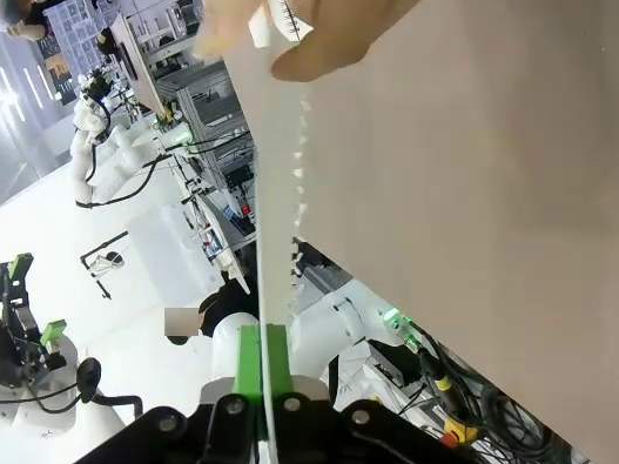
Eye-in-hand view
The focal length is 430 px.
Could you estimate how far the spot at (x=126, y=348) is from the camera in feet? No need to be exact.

9

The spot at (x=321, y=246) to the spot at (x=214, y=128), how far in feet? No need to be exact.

6

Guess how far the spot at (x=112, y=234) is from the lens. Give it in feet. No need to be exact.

8

